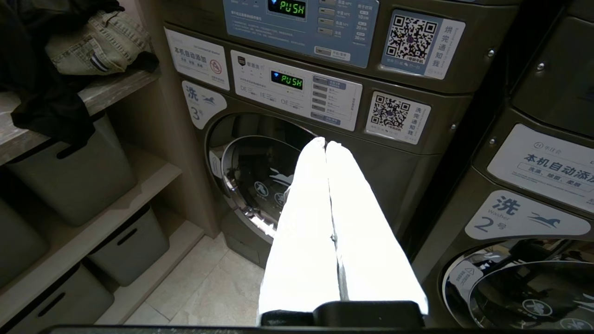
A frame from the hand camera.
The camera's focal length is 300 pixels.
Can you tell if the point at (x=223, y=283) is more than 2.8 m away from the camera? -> No.
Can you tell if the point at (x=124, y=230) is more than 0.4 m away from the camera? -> Yes.
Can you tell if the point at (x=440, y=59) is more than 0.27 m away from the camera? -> Yes.
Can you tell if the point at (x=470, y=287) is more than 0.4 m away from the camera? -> Yes.
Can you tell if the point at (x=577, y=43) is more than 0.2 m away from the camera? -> Yes.
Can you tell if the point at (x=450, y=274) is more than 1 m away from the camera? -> No.
